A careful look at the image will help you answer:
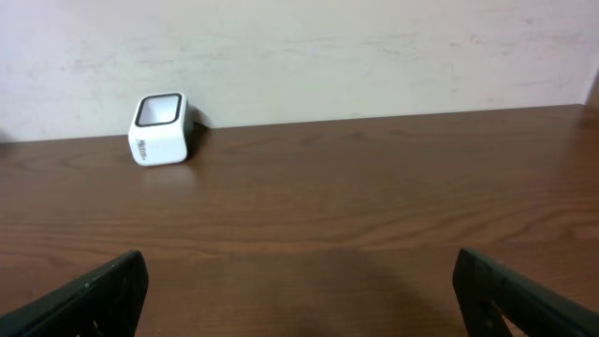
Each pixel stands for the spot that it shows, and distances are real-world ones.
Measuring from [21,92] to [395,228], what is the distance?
0.72 m

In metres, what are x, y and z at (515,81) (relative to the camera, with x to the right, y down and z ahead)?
(0.403, -0.158, 0.555)

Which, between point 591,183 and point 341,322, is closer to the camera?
point 341,322

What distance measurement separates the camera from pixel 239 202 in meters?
0.40

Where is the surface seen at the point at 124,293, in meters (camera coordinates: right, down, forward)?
(-0.046, 0.033, 0.080)

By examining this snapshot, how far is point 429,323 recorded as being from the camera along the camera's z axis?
0.791 feet

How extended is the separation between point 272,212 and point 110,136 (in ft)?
1.49

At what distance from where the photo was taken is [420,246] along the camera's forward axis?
0.31m

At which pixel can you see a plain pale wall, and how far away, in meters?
[374, 47], 0.527 meters

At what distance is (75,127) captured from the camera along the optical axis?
62.1cm

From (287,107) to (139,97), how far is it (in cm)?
28.6

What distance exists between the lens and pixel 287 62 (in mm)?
543

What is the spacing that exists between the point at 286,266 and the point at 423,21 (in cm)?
45.4

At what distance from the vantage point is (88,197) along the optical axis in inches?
17.23

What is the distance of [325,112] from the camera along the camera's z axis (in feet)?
1.94

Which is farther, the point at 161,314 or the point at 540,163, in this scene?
the point at 540,163

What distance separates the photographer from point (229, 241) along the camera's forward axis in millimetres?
340

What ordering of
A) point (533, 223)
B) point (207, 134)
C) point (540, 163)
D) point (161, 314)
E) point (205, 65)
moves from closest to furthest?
point (161, 314)
point (533, 223)
point (540, 163)
point (205, 65)
point (207, 134)
